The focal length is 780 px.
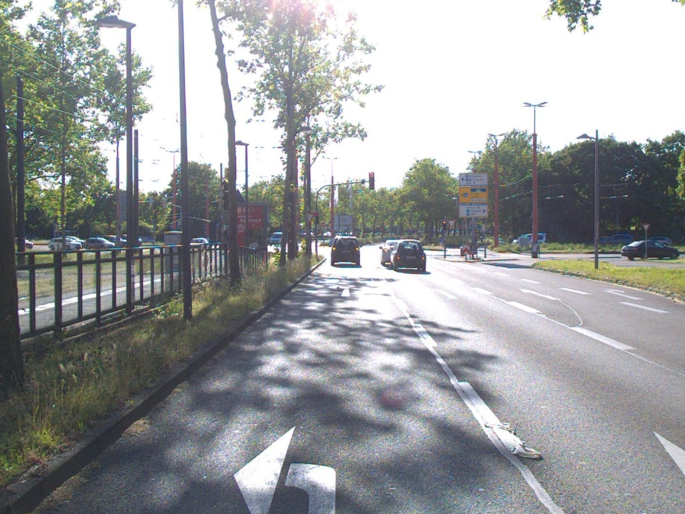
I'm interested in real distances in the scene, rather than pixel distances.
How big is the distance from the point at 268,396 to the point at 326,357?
2.66 meters

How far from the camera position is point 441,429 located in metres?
6.49

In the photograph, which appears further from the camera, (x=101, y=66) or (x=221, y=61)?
(x=101, y=66)

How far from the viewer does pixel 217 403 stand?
23.7 feet

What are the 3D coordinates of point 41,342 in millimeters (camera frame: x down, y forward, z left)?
(867, 8448, 3208)

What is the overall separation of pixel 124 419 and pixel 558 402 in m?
4.15

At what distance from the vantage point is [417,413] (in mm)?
7017

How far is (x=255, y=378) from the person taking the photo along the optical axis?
28.5 ft

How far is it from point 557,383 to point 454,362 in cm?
175

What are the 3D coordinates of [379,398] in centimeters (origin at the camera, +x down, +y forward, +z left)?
(133, 766, -37)

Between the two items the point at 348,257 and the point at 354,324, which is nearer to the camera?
the point at 354,324

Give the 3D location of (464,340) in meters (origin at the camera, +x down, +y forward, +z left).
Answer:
(1.25, 12.12, -1.90)

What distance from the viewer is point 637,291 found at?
927 inches

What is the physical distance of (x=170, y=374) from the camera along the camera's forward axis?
314 inches

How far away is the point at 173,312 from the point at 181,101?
335cm

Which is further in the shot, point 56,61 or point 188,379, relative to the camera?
point 56,61

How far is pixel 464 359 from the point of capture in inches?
403

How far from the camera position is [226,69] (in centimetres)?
1798

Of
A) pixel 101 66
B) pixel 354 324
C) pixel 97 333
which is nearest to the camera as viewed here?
pixel 97 333

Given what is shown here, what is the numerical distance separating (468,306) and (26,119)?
32.8 m

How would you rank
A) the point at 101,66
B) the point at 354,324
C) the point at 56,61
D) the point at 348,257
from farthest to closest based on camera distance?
the point at 348,257
the point at 101,66
the point at 56,61
the point at 354,324

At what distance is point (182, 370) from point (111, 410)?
6.64ft

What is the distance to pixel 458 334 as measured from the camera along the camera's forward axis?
1289cm
